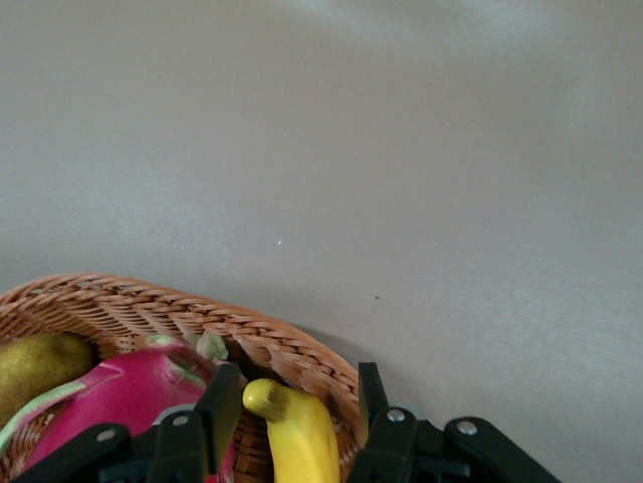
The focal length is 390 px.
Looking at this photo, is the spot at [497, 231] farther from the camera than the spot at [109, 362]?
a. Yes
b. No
a.

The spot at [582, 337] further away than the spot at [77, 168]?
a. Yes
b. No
b.

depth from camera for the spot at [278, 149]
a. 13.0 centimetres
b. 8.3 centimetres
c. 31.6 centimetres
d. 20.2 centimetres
c.

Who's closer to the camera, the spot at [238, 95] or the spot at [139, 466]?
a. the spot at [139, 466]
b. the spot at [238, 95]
a.

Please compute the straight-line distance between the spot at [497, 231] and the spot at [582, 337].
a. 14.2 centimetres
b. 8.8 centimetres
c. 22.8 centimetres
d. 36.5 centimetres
b.

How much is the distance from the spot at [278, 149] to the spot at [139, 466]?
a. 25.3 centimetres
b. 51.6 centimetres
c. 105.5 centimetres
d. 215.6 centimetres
a.

